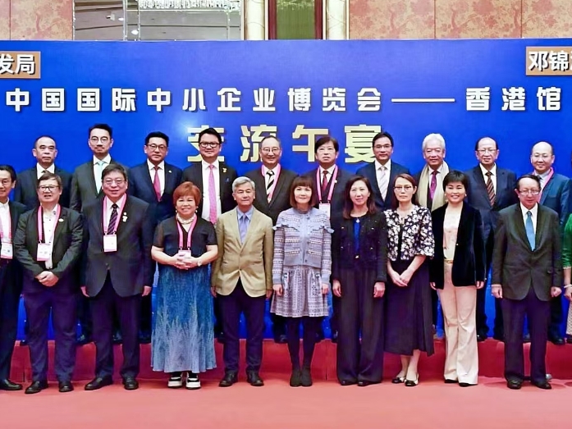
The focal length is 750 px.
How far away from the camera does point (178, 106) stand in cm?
522

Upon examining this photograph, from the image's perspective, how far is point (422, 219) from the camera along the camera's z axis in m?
4.40

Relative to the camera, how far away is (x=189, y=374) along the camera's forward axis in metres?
4.50

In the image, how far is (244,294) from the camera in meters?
4.52

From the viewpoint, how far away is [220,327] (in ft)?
15.9

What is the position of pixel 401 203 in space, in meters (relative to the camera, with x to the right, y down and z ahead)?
(0.69, -0.07, 4.44)

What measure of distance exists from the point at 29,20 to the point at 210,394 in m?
4.22

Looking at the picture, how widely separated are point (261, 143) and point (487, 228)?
1536 millimetres

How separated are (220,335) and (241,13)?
3.17 m

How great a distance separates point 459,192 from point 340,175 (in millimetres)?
800

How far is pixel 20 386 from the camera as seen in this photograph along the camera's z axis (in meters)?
4.57

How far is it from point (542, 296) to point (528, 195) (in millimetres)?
601

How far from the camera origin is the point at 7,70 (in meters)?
5.20

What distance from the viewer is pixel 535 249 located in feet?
14.4

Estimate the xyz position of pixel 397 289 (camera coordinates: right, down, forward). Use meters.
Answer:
(0.67, 0.46, 4.48)

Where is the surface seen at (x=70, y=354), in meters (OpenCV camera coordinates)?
(-1.28, 0.84, 4.52)

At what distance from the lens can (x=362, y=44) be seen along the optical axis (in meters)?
5.16

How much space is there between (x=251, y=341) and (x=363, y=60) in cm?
208
